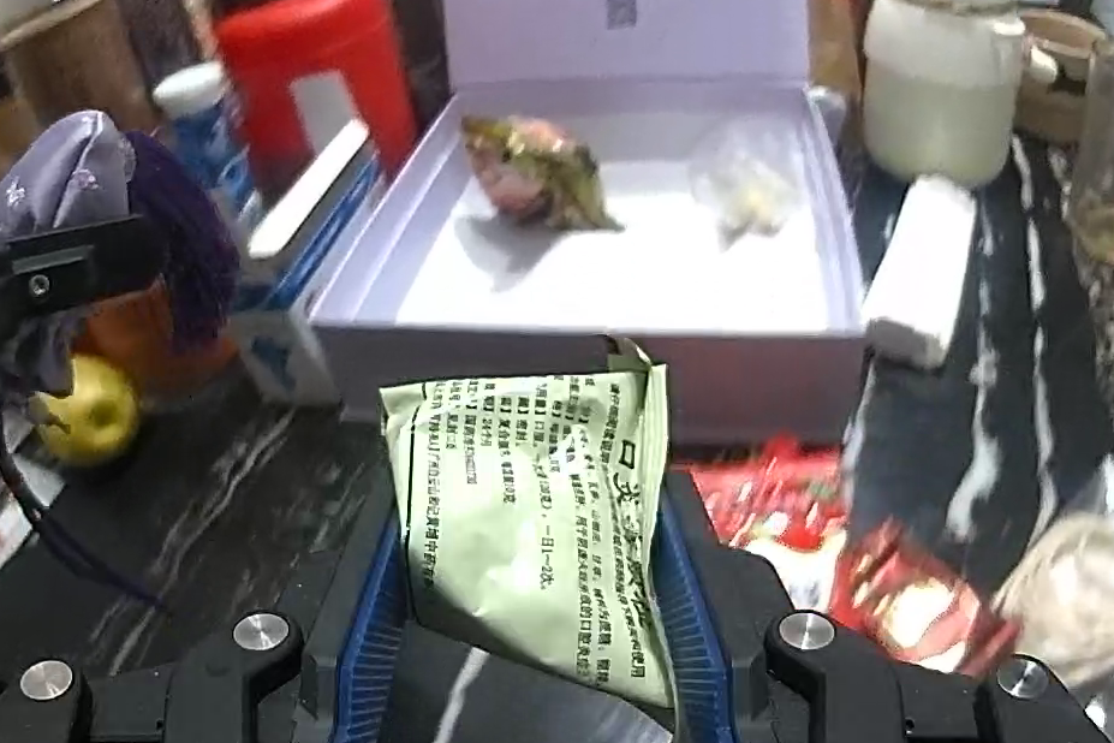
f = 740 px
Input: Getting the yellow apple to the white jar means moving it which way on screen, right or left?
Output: right
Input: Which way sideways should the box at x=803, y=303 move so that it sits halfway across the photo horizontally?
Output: left
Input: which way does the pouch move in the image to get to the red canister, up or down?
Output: up
